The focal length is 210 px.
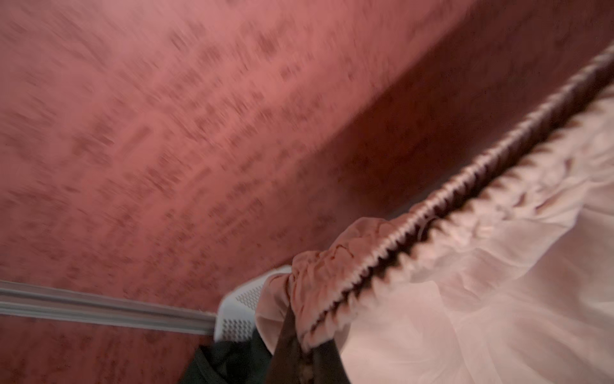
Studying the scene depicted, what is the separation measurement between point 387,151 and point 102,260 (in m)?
0.553

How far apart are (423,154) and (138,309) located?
701 millimetres

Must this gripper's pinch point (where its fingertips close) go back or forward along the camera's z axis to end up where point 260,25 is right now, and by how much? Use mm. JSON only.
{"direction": "forward", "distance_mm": 143}

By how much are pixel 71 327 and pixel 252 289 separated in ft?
1.117

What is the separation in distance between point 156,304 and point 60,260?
0.722 feet

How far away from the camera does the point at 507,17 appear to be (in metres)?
0.314

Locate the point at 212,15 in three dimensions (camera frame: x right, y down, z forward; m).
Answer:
(-0.094, -0.167, 0.220)

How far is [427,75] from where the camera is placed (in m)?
0.334

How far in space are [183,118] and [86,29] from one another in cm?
10.5

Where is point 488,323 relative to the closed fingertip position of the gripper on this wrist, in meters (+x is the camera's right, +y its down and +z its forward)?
(0.171, 0.064, 0.105)

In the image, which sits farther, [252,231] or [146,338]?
[146,338]

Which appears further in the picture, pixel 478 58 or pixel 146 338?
pixel 146 338

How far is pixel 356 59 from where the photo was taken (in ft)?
0.944

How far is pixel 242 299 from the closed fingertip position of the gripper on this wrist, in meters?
0.547

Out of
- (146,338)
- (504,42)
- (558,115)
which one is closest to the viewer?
(558,115)

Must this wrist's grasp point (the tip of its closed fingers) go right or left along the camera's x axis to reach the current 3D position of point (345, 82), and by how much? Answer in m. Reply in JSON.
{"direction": "right", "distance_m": 0.058}

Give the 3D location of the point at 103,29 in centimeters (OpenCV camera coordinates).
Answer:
(-19.1, -14.2, 20.4)

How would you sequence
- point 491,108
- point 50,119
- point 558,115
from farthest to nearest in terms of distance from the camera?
point 491,108, point 50,119, point 558,115

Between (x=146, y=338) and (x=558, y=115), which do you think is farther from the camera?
(x=146, y=338)

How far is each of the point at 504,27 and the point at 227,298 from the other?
748mm

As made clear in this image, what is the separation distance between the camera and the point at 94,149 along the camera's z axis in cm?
26.7

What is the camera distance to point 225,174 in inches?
13.47

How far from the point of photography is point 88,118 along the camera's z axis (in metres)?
0.245

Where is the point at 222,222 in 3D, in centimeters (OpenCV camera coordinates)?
(-15.4, 5.7, 40.8)

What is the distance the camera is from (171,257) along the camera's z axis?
431mm

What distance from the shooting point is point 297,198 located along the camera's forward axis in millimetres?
421

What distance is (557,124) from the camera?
2.68 inches
